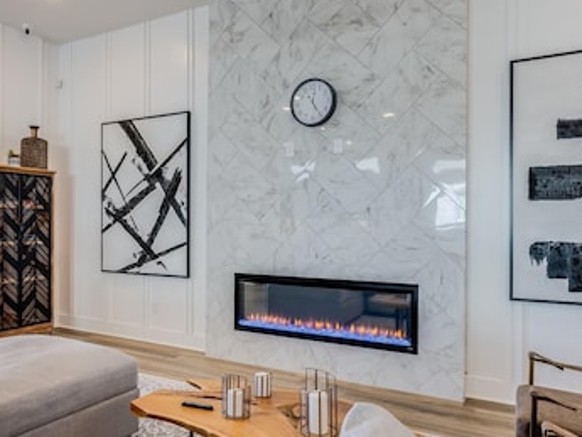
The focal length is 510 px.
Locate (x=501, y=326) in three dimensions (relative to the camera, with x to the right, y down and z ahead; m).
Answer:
(1.36, 0.72, 3.49)

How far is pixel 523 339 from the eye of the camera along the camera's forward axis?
3.43 m

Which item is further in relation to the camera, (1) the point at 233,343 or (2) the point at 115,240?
(2) the point at 115,240

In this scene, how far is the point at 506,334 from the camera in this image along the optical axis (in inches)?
137

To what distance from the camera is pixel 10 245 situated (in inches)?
179

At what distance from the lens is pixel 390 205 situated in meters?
3.72

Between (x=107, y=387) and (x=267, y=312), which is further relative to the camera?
(x=267, y=312)

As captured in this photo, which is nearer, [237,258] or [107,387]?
[107,387]

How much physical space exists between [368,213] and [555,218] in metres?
1.16

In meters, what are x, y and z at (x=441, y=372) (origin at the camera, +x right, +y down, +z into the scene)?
(1.00, 1.04, 3.54)

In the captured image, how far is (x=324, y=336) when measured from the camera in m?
3.85

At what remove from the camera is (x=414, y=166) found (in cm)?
367

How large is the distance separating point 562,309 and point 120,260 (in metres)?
3.79

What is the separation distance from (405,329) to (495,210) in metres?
1.00

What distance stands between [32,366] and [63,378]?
0.17 metres

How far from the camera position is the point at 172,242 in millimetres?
4679

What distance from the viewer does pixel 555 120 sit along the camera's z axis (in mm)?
3345

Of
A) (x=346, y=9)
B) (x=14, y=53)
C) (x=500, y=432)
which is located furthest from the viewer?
(x=14, y=53)

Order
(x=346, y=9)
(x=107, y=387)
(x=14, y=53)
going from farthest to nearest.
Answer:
1. (x=14, y=53)
2. (x=346, y=9)
3. (x=107, y=387)

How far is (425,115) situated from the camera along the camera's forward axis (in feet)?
12.0

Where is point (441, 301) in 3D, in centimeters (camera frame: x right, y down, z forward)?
(100, 57, 356)

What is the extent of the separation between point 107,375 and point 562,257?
9.09 feet

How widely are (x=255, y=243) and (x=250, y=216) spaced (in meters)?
0.23
